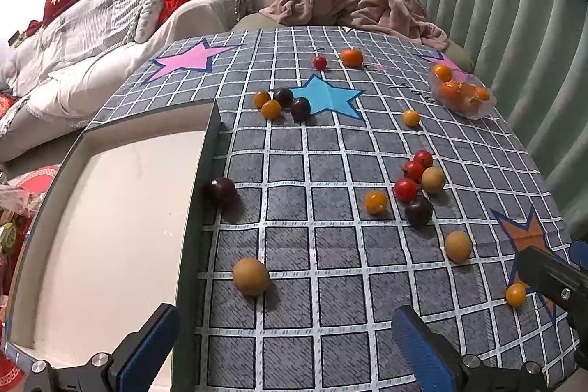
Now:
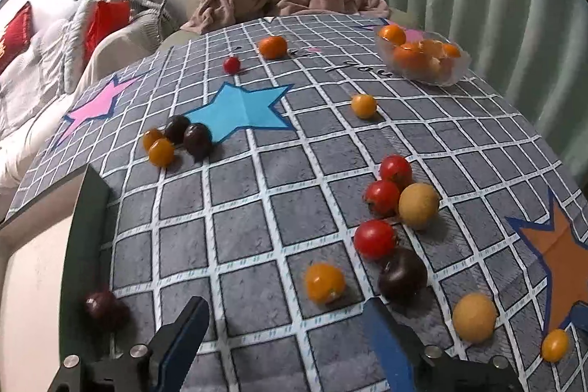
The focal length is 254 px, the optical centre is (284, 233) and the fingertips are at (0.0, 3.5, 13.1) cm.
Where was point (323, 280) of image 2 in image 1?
[377, 198]
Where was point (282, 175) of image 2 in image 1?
[354, 144]
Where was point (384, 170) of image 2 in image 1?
[416, 156]
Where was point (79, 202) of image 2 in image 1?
[211, 121]
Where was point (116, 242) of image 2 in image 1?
[231, 156]
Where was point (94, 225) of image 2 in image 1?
[214, 141]
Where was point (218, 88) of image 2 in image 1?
[308, 77]
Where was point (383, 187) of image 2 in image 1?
[414, 164]
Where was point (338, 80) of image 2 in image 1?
[396, 96]
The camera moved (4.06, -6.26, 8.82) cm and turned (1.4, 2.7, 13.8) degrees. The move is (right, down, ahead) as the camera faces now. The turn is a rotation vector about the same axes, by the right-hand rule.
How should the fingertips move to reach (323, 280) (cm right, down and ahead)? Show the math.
Match in image 1: (377, 198)
Lens distortion: small
Corrected for the turn = (377, 198) rotated by (-1.4, -2.7, -13.8) degrees = (353, 185)
Disparity in y = 185 - 280 = -95 px
Pixels from centre = 185 - 233 = -48 px
Depth = (focal length * move down - pixels from centre * move ahead) / disparity = (254 * (-6.26) - (-48) * 8.82) / (-95) = (-1590.04 - (-423.36)) / (-95) = -1166.68 / (-95) = 12.3 cm
Right of the camera = (x - centre x) * depth / focal length = (323 - 284) * 12.3 / 254 = 1.9 cm
Down from the camera = (y - centre y) * depth / focal length = (280 - 233) * 12.3 / 254 = 2.3 cm
From the fingertips = (right, down, depth) - fingertips = (1.9, 2.3, 12.3) - (0.0, 3.5, 13.1) = (1.9, -1.2, -0.8) cm
Between the fingers? maybe
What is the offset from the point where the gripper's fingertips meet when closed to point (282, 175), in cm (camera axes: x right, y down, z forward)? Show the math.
Match in image 1: (354, 144)
Lens distortion: too large to triangulate
Depth: about 16.9 cm
Right of the camera = (x - centre x) * depth / focal length = (282 - 284) * 16.9 / 254 = -0.1 cm
Down from the camera = (y - centre y) * depth / focal length = (175 - 233) * 16.9 / 254 = -3.9 cm
From the fingertips = (right, down, depth) - fingertips = (-0.1, -3.9, 16.9) - (0.0, 3.5, 13.1) = (-0.1, -7.4, 3.8) cm
Between the fingers? no
